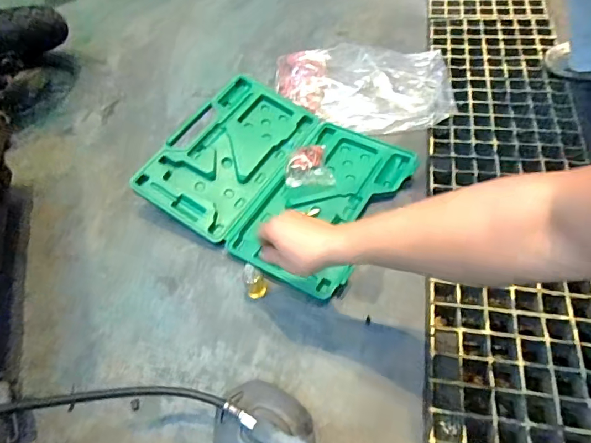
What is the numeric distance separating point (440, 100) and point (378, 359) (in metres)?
0.56

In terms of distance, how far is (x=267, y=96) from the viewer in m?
0.88

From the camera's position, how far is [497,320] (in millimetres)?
672

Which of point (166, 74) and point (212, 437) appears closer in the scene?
point (212, 437)

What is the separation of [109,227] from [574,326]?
2.490ft

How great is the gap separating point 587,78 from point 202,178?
2.618ft

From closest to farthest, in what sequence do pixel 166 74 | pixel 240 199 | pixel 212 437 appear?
pixel 212 437
pixel 240 199
pixel 166 74

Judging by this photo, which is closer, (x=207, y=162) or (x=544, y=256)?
(x=544, y=256)

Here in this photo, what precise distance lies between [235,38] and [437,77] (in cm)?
49.1

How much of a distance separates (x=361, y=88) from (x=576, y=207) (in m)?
0.64

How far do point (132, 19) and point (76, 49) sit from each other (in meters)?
0.17

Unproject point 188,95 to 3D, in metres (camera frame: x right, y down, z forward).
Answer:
(-0.248, -0.292, 1.018)

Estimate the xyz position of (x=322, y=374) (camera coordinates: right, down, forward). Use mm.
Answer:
(37, 211, 606)

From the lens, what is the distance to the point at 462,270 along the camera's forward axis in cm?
40.8

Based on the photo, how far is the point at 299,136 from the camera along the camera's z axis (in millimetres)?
848

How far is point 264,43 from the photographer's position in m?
1.08

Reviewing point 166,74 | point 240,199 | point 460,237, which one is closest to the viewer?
point 460,237

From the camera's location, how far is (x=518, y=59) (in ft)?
3.18

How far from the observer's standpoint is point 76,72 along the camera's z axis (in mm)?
1118

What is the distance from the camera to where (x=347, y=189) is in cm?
77.2

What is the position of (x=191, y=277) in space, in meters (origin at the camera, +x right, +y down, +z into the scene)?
(-0.170, 0.091, 0.718)

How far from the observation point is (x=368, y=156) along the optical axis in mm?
823

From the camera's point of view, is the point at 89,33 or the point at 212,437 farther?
the point at 89,33
